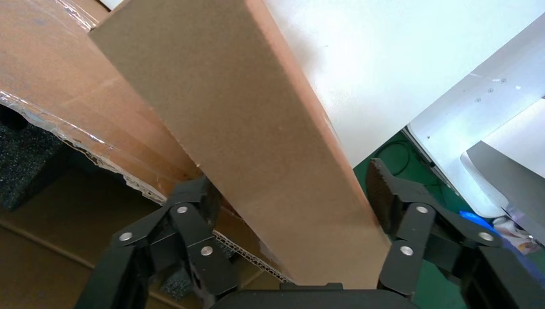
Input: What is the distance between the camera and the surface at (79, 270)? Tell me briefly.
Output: About 38.5cm.
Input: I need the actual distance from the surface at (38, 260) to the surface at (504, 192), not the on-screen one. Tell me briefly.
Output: It comes to 96.6cm.
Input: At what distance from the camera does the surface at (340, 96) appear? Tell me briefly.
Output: Roughly 37.9cm.
